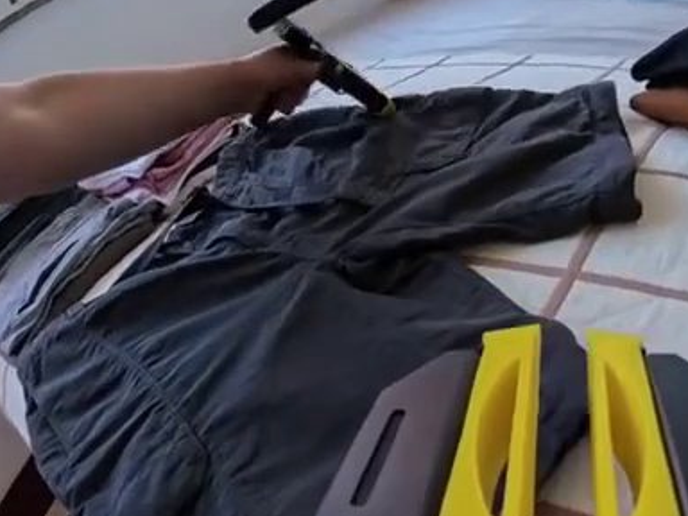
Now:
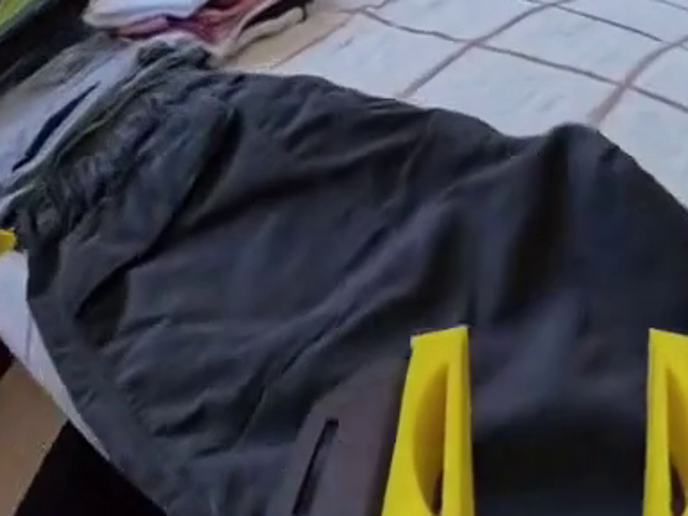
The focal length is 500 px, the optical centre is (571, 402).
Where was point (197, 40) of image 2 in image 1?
[151, 194]
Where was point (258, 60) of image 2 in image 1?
hidden
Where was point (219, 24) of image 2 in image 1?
[165, 178]
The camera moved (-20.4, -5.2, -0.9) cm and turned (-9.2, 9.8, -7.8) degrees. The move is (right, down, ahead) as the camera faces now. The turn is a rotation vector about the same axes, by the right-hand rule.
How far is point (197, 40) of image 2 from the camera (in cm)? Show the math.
Same point in image 1: (151, 194)
Lens distortion: too large to triangulate
Depth by eye ≈ 38.1 cm
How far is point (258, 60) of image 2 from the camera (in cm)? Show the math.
Same point in image 1: hidden, so can't triangulate
Depth by eye ≈ 43.3 cm
